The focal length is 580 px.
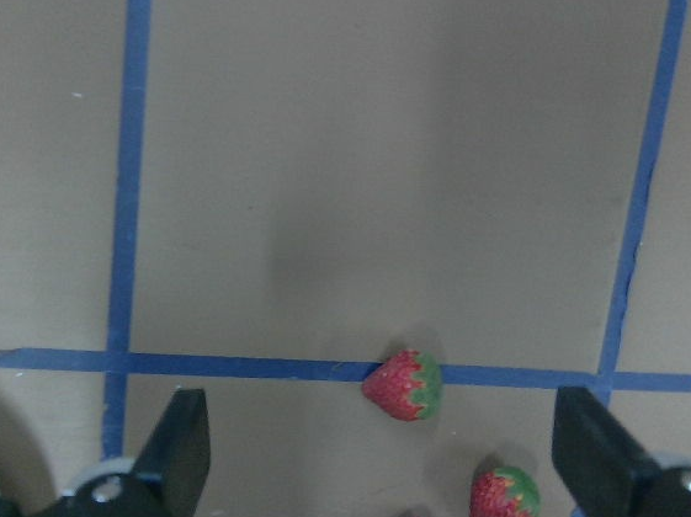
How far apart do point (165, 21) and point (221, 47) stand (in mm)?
25

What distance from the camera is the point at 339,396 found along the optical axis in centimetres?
27.5

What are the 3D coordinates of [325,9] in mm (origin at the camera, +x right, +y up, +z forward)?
(-9, 107, 249)

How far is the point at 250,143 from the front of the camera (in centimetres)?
25.3

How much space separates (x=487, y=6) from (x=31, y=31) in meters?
0.19

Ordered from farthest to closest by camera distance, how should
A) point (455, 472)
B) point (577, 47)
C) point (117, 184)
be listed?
point (455, 472)
point (577, 47)
point (117, 184)

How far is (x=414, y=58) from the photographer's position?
257 mm

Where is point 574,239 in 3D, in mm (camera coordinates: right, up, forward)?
(111, 9, 280)

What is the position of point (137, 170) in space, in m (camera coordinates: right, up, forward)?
(-0.090, 0.038, 0.248)

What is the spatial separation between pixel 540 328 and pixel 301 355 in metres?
0.12

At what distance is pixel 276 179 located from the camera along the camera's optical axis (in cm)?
25.6

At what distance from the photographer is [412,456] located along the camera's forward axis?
0.28m

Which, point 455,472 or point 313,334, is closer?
point 313,334

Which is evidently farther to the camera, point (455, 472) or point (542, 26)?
point (455, 472)

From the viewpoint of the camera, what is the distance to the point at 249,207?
0.841 ft

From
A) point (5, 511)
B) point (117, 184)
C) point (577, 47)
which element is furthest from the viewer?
point (577, 47)

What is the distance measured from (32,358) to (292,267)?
12.1cm

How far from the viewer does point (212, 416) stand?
0.876ft

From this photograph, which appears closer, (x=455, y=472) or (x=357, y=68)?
(x=357, y=68)

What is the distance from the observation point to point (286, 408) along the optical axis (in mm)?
272

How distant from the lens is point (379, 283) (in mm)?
270

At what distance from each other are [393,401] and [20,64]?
21.1 cm

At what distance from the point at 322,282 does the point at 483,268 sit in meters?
0.08
